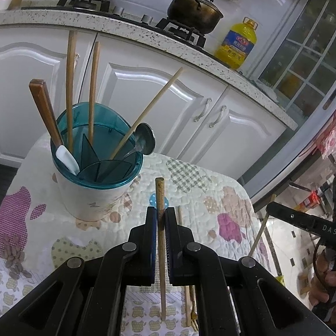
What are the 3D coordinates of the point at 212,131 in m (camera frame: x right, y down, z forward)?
(0.179, -0.144, 0.679)

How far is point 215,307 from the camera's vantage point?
0.045 m

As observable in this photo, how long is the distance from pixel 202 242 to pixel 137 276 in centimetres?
28.8

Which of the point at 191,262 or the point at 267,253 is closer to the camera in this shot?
the point at 191,262

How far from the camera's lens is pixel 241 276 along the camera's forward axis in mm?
59

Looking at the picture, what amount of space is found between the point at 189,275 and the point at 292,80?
1111 millimetres

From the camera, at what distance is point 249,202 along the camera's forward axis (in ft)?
1.598

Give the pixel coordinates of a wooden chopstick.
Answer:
(160, 258)

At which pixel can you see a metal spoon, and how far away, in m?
[144,139], 0.213 m

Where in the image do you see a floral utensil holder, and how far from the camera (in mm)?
(87, 195), 182 mm

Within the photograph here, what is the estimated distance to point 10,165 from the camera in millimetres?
600

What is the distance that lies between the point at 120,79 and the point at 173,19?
385 mm

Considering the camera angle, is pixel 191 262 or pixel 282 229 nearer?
pixel 191 262

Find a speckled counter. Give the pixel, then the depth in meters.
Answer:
(115, 23), 0.315 meters

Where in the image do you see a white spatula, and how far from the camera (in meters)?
(66, 158), 0.156 meters

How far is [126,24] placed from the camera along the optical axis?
1.060 ft

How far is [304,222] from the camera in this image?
15.2cm

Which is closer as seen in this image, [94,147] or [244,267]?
[244,267]

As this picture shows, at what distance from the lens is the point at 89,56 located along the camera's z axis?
1.279 ft

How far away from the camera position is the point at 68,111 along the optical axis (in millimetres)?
185

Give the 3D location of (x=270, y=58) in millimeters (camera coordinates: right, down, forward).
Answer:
(689, -722, 861)

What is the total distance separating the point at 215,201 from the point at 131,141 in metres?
0.274

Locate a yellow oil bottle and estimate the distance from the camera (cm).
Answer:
(237, 44), 74.5 cm
